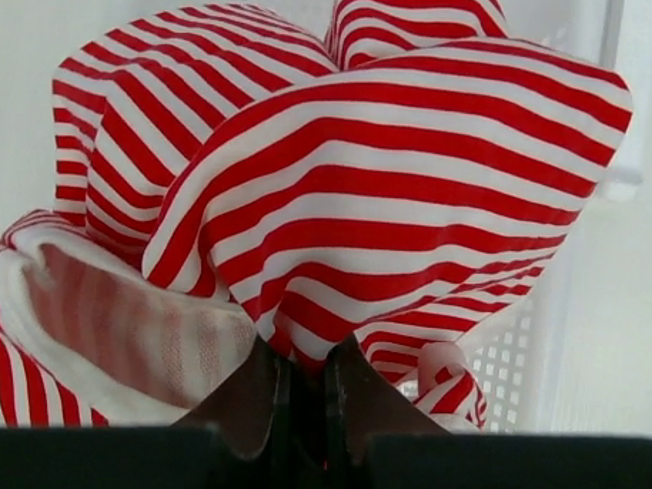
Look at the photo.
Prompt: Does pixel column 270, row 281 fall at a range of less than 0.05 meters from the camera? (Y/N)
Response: N

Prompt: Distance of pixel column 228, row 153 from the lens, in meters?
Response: 0.106 meters

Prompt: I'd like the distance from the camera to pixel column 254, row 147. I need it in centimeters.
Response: 10.4 centimeters

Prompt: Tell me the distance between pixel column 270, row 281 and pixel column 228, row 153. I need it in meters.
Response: 0.026 meters

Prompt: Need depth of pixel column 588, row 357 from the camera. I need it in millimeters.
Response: 398 millimeters

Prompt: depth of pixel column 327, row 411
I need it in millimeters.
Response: 83 millimeters

